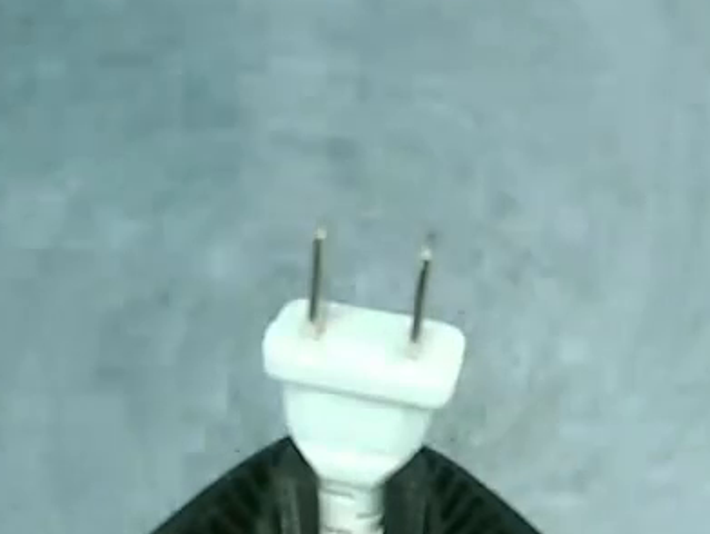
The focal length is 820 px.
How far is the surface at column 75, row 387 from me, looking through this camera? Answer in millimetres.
about 199 millimetres

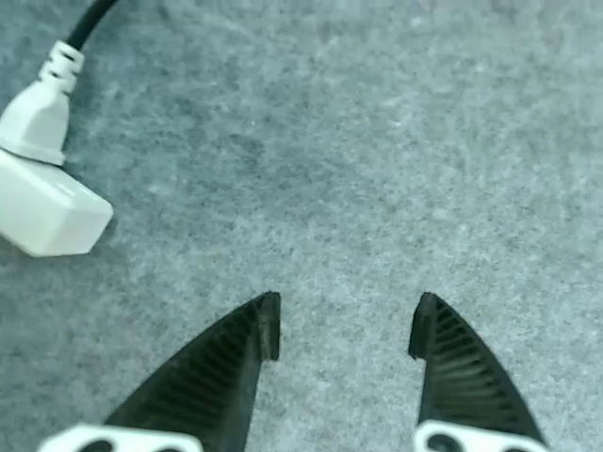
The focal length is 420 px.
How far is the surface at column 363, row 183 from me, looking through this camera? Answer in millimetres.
about 157 millimetres

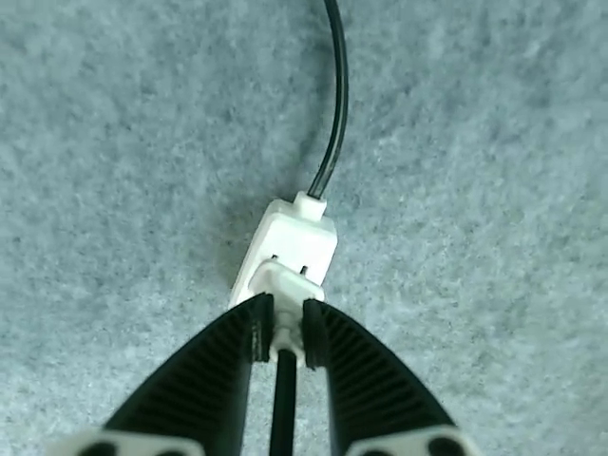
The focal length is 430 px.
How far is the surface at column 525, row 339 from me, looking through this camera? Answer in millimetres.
about 197 millimetres

